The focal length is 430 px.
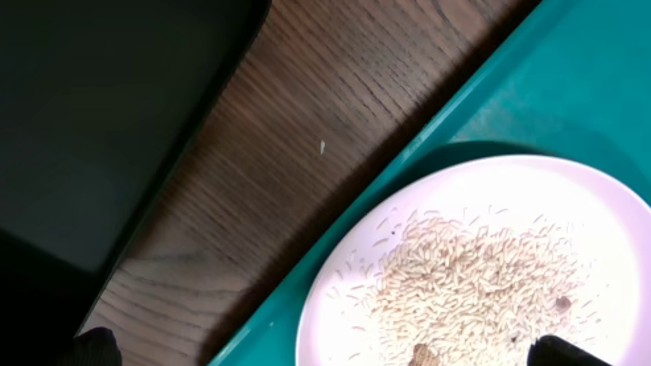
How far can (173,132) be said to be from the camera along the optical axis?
0.184 metres

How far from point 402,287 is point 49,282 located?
16.3cm

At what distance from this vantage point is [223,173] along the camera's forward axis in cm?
19.2

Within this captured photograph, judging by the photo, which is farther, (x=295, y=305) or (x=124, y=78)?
(x=295, y=305)

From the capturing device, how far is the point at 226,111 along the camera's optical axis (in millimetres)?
185

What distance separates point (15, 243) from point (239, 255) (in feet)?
0.327

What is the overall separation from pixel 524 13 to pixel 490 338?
0.496ft

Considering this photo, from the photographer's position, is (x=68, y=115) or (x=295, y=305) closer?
(x=68, y=115)

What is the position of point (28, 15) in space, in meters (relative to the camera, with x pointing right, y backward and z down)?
(-0.116, -0.169, -0.065)

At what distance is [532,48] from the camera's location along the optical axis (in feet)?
0.608

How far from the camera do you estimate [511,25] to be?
18.5 cm

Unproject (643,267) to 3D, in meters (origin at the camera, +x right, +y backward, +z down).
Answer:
(0.152, -0.200, 0.040)

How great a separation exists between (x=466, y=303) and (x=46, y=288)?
0.197 meters

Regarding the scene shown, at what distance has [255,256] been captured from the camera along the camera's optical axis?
203 mm

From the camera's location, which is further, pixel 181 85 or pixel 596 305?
pixel 596 305

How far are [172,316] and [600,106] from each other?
0.225 m

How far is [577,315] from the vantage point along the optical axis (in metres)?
0.208

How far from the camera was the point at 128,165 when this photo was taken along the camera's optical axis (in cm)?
18.6

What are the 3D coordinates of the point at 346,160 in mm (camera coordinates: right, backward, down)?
(9, -194, -10)

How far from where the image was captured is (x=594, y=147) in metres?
0.200

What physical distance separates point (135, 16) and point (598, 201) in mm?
213
